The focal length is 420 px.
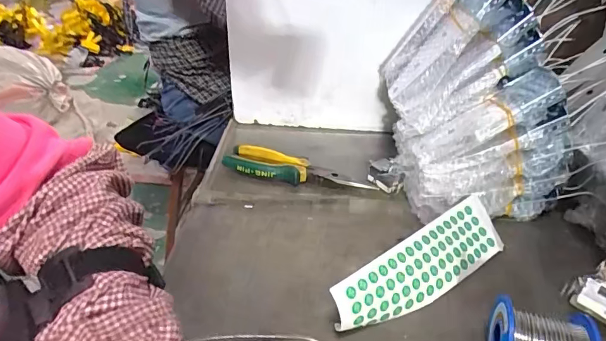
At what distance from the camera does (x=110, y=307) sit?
27.2cm

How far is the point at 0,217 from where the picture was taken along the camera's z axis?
302 mm

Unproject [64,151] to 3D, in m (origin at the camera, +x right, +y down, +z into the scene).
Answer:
(-0.184, -0.015, 0.335)

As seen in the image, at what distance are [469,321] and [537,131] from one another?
8.21 inches

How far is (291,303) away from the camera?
14.75 inches

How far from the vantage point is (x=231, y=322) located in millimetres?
357

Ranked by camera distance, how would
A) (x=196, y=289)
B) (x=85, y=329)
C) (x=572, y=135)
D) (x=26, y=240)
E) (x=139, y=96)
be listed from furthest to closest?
(x=139, y=96) → (x=572, y=135) → (x=196, y=289) → (x=26, y=240) → (x=85, y=329)

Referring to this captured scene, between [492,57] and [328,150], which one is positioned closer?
[492,57]

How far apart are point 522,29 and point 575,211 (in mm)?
224

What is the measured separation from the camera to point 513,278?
41.2 cm

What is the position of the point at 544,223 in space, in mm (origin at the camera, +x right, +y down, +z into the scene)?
(282, 62, 477)

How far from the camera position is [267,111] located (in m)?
0.666

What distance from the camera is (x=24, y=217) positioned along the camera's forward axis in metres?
0.306

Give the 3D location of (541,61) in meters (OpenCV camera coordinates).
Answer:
(0.265, -0.122, 0.451)

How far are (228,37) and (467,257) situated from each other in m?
0.434

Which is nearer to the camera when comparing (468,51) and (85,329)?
(85,329)

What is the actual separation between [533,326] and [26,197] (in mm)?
375

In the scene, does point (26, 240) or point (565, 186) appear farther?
point (565, 186)

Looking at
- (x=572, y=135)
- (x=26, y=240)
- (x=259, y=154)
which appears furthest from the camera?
(x=259, y=154)

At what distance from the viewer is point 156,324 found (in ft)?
0.900

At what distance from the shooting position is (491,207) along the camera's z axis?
1.477 feet

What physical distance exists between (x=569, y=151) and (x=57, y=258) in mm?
477

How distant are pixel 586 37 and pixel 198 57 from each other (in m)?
0.848
